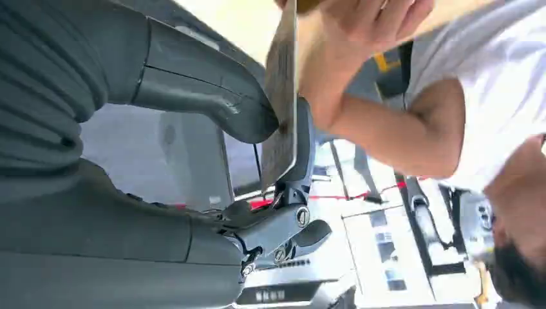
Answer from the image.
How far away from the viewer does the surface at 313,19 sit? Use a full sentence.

Measured from the camera, the surface at 313,19 is 16.3 inches away.

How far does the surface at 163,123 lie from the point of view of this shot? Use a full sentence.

The z-distance from the camera to the surface at 163,123 is 53.0 inches.

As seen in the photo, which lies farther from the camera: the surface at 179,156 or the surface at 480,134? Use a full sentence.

Between the surface at 480,134 and the surface at 179,156, the one that lies farther from the camera is the surface at 179,156.

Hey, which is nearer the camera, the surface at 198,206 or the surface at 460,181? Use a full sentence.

Comparing the surface at 198,206 with the surface at 460,181, the nearer to the camera is the surface at 460,181.

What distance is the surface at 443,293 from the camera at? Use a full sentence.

Looking through the camera, the surface at 443,293 is about 148.2 inches away.

